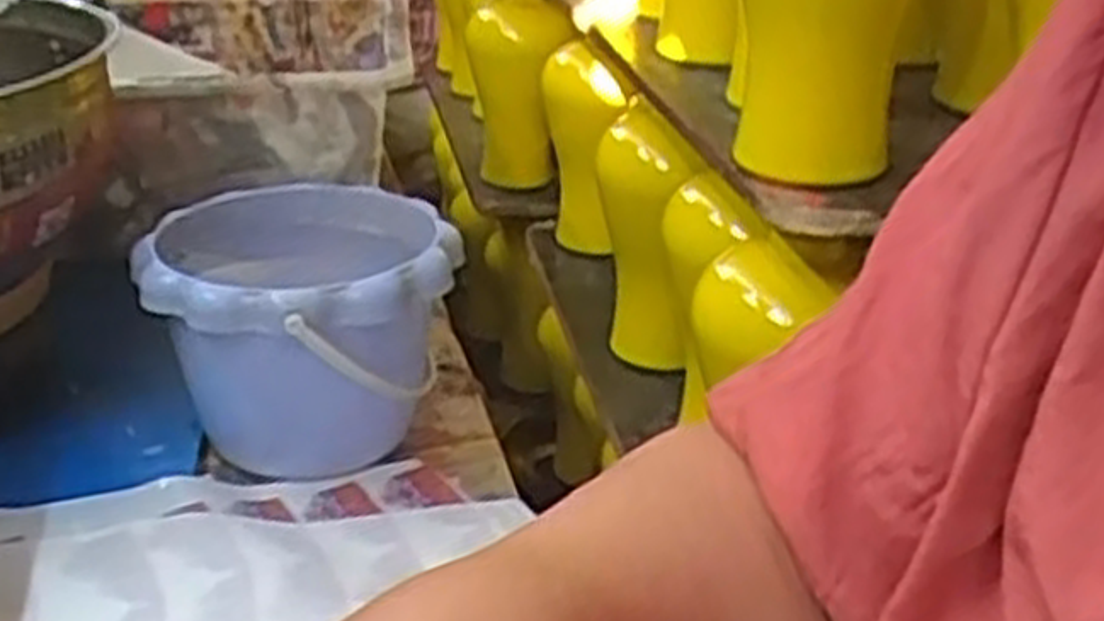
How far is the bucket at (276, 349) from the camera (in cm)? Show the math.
Opposite edges: (128, 260), (463, 260)
True size ≈ 17.1 cm
Size in pixels = 463 - 128 = 335 px
Focal length ≈ 1360 px
Distance from the camera = focal length · true size / size in pixels = 1360 · 17.1 / 335 = 69.4 cm
